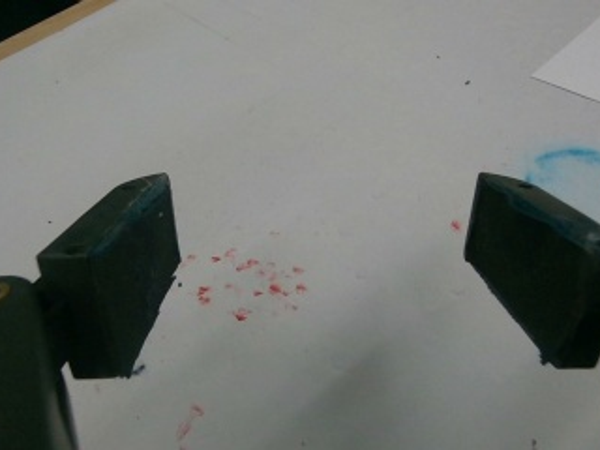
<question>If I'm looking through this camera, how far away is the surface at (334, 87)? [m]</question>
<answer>0.231 m or so.</answer>
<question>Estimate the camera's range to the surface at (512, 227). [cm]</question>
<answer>It's about 8.9 cm away.</answer>
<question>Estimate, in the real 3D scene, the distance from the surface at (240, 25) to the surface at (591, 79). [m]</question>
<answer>Just about 0.220 m.</answer>
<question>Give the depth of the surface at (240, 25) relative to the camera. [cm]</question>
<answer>Somewhere near 29.2 cm.</answer>
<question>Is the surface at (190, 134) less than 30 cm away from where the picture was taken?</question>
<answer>yes</answer>
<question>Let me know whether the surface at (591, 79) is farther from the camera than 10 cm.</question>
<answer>yes</answer>
